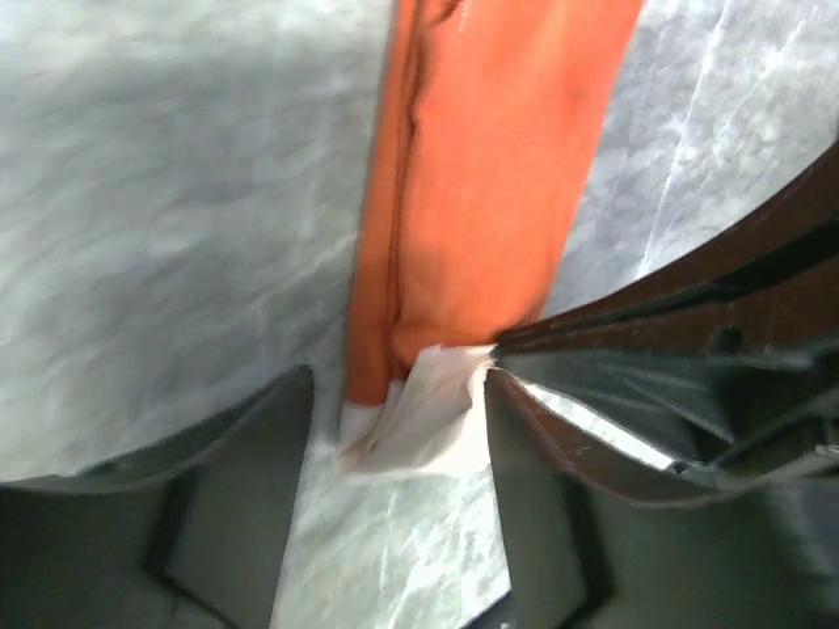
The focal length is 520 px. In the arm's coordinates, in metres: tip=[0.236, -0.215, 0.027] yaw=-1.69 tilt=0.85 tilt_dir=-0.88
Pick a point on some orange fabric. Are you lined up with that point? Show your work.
Orange fabric: pixel (496, 92)
Spot straight below the gripper: (373, 365)
Offset right in the image ≈ 0.040 m
Offset up in the image ≈ 0.080 m
Image right, in the arm's axes = (cos(yaw), sin(yaw)) = (cos(-1.69), sin(-1.69)) = (-0.119, -0.993)
Image up, in the arm's axes = (-sin(yaw), cos(yaw)) = (0.993, -0.119)
Move = offset right * image right + offset up * image up = 0.040 * (-0.119, -0.993) + 0.080 * (0.993, -0.119) = (0.075, -0.049) m
Goal = tip + move = (0.236, -0.215) + (0.075, -0.049) = (0.311, -0.264) m
Distance to move = sqrt(0.075^2 + (-0.049)^2) = 0.090 m
Lined up (within 0.02 m)? 0.090 >= 0.02, so no
